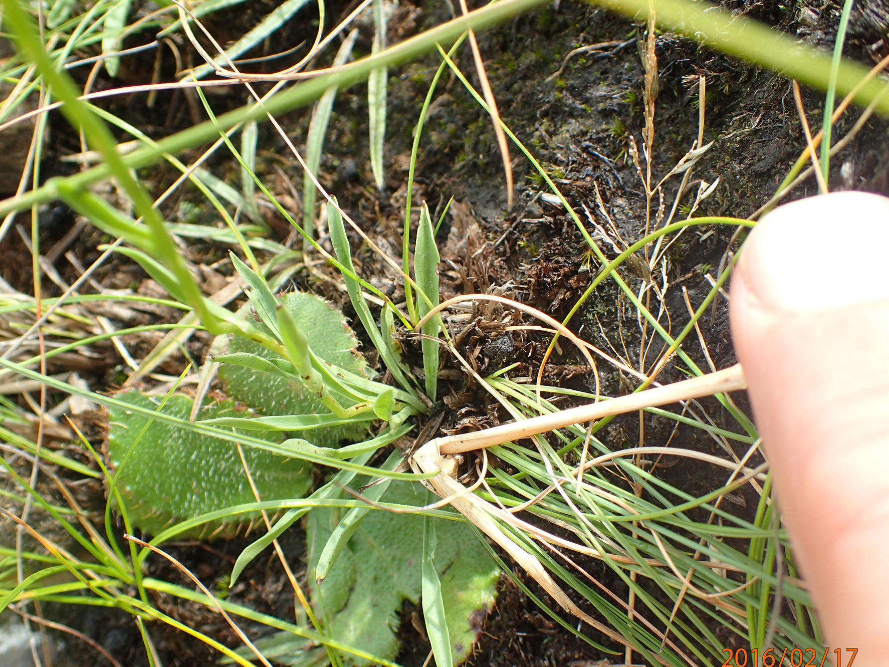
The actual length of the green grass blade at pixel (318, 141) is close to 25 millimeters.
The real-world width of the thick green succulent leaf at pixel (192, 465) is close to 14 millimeters.
